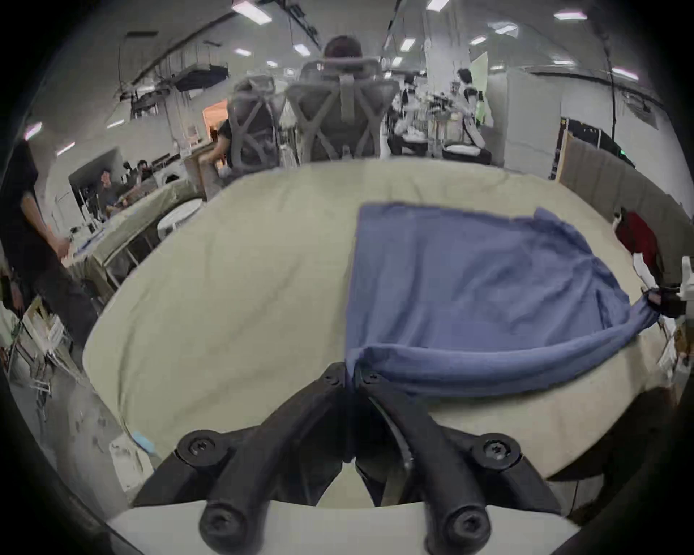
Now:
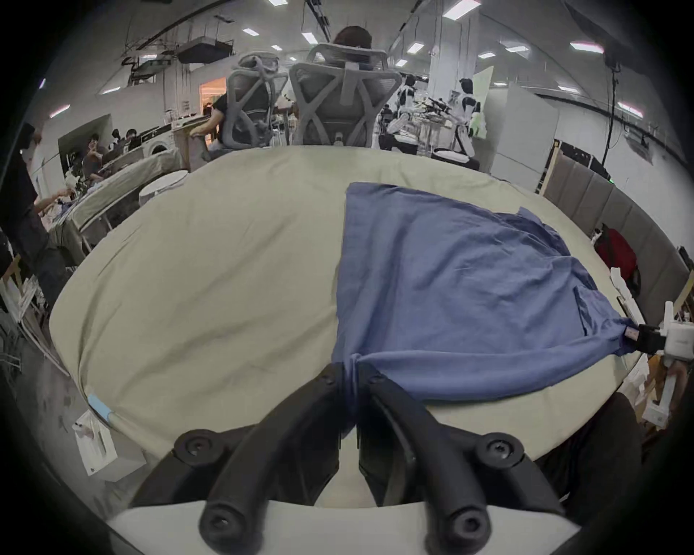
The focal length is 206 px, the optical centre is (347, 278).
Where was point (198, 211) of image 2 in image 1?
[216, 250]
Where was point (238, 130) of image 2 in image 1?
[246, 153]
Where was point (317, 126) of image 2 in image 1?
[323, 141]
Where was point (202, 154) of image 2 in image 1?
[215, 180]
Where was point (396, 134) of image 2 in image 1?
[404, 134]
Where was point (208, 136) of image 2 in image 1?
[218, 162]
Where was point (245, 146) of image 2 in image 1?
[255, 168]
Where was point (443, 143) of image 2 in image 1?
[452, 136]
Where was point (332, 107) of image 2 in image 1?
[334, 121]
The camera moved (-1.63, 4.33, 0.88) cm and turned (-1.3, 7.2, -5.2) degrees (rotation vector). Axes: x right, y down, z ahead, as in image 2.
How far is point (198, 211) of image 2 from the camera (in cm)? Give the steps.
Match in image 1: (216, 250)
Lens distortion: too large to triangulate
Estimated depth ≈ 36.1 cm
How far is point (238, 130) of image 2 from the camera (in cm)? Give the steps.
Match in image 1: (246, 153)
Lens distortion: too large to triangulate
Estimated depth ≈ 103.1 cm
